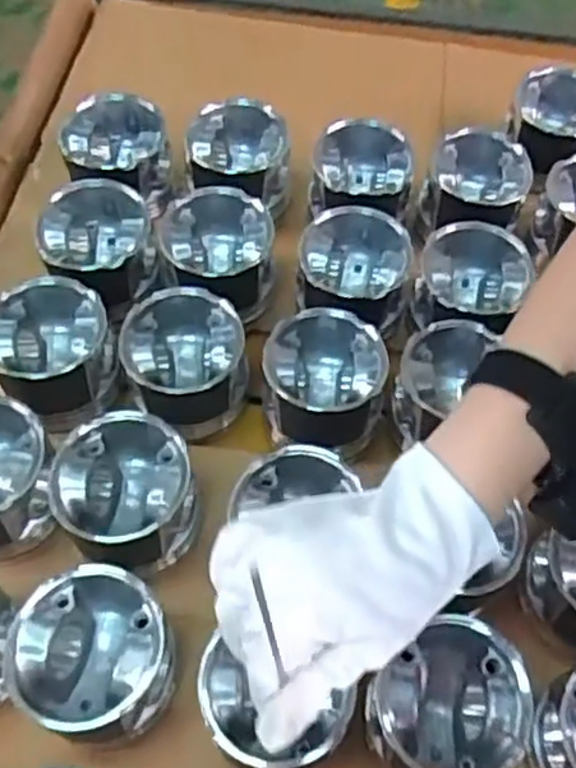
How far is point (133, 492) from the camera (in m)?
0.527
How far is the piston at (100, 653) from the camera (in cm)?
51.2
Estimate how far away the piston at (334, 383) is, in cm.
62.6
